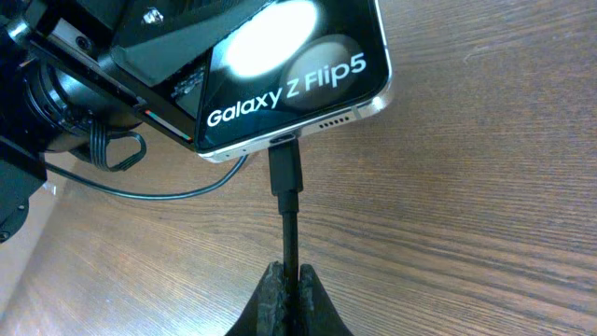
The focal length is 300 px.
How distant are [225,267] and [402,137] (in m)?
0.210

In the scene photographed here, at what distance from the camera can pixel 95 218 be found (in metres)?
0.564

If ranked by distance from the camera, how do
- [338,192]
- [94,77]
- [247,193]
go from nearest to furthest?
[94,77] → [338,192] → [247,193]

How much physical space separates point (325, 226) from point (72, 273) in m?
0.527

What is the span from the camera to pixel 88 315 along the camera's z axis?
0.440 meters

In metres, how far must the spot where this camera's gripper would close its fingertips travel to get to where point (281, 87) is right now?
0.061

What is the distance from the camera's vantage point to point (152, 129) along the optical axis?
22.18 inches

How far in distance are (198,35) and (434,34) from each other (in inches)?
8.73

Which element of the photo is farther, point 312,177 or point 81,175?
point 81,175

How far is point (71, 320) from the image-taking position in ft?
1.535

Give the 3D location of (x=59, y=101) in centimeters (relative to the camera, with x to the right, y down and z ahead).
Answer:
(-12.5, -3.5, 15.8)

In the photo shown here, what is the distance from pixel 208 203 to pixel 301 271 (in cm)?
30.1

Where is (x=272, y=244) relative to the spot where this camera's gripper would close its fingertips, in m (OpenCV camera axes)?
(-0.021, 0.036, 0.185)

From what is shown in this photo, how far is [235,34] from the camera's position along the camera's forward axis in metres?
0.123

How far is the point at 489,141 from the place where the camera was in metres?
0.200

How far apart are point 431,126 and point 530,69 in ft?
0.232

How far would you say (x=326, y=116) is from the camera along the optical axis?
0.088 metres

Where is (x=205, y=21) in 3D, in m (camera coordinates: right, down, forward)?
(-0.036, -0.057, 0.119)

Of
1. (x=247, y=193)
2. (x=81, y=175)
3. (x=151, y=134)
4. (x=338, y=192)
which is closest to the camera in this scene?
(x=338, y=192)

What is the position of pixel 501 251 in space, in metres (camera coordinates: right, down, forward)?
(0.119, 0.049, 0.173)

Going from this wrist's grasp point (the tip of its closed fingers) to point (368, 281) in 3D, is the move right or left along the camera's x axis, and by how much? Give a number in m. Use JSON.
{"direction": "right", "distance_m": 0.052}

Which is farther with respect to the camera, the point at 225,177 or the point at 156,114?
the point at 225,177

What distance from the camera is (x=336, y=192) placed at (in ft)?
0.849

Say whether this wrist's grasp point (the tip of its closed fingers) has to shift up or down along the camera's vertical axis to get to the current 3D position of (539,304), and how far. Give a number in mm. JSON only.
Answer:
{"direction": "down", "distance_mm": 37}

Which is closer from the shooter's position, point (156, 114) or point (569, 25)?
point (156, 114)

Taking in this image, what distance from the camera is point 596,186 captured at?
16.0 centimetres

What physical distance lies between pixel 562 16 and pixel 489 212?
14.5 cm
